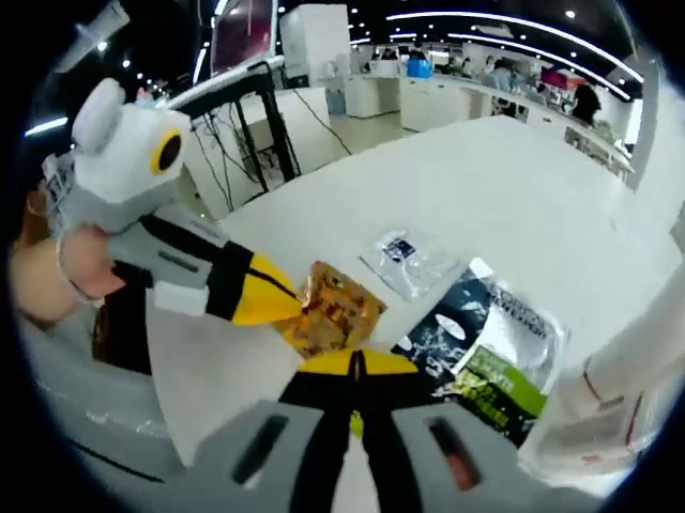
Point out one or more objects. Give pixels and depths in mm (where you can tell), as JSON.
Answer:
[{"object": "dark green-labelled pouch", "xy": [487, 353], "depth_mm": 122}, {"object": "small clear packet", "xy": [406, 259]}]

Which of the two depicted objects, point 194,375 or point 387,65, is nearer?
point 194,375

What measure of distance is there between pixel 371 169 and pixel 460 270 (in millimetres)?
198

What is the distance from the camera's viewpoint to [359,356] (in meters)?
0.100

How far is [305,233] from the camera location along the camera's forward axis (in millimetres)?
221

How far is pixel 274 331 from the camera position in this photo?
14.9cm

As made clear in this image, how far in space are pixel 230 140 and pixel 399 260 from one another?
159.9 centimetres

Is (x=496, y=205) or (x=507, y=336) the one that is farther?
(x=496, y=205)

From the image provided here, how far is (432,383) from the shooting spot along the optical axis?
115 millimetres

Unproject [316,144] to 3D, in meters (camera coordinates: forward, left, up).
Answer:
(1.786, 0.336, 0.930)

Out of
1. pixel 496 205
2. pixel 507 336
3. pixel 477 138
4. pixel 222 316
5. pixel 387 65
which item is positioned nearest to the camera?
pixel 222 316

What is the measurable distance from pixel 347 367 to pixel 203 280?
3.33 inches

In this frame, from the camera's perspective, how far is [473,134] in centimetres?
42.3

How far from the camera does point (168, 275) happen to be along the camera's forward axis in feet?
0.273

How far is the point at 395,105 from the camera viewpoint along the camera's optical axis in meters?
3.117

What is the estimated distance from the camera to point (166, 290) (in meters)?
0.080

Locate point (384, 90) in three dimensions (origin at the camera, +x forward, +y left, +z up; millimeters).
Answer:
(2862, -474, 2548)

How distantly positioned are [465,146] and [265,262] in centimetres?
40.4
